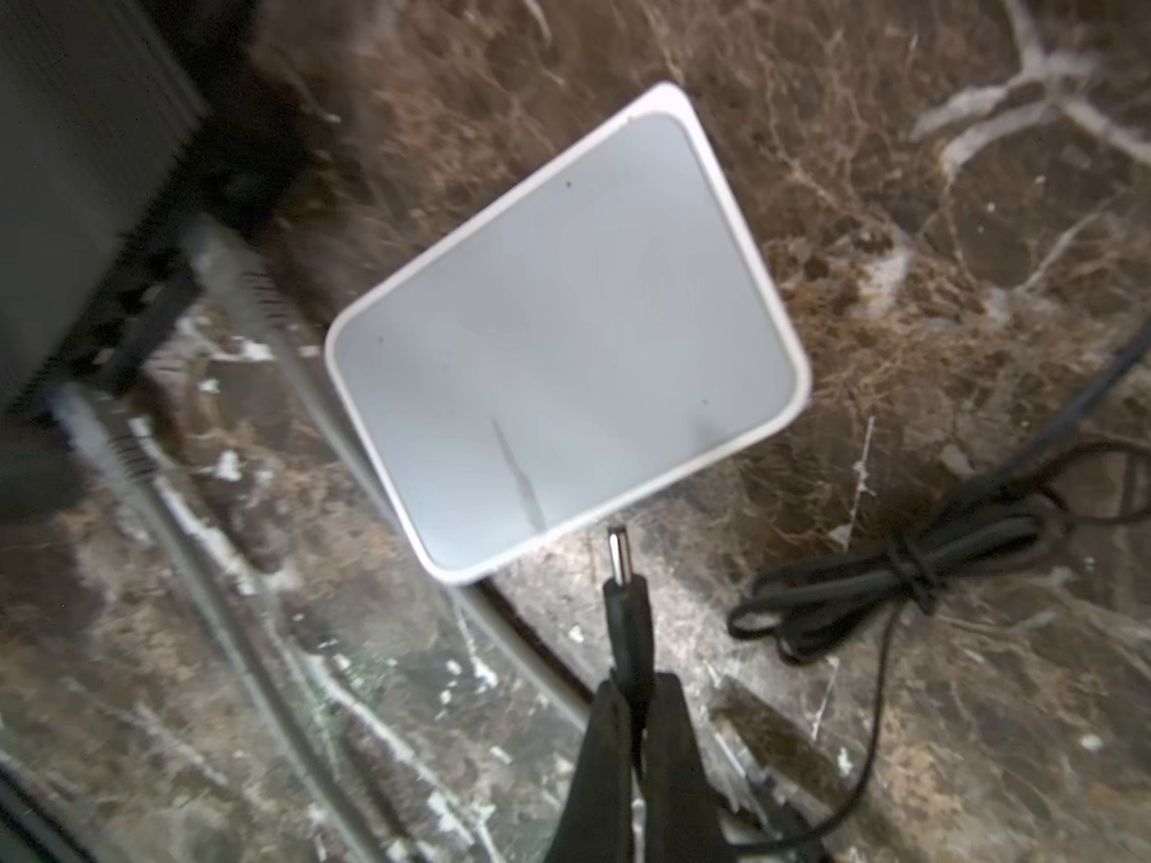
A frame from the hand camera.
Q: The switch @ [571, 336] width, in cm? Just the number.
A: 7.2
